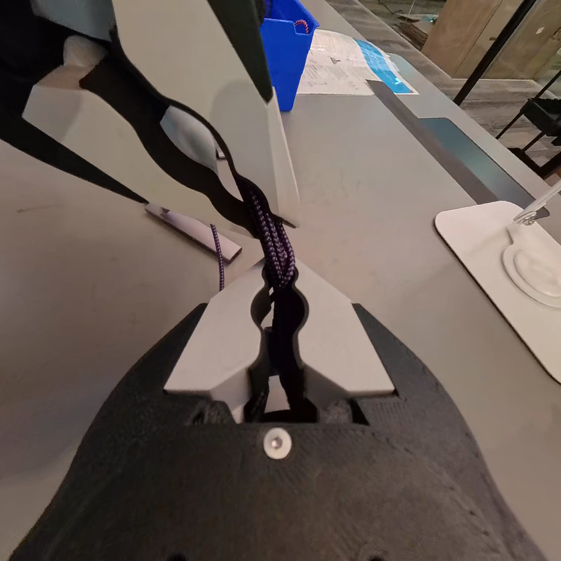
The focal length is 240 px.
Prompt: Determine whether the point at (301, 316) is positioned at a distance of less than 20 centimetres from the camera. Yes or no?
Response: yes

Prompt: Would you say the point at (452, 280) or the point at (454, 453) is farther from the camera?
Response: point at (452, 280)

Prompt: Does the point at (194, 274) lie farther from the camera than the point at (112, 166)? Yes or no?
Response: yes

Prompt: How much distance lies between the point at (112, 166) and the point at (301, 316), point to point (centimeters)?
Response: 9.2

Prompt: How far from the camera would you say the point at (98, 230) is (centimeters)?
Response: 22.3

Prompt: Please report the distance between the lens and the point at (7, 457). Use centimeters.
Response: 14.2

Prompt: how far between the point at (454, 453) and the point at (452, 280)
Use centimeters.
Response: 26.5

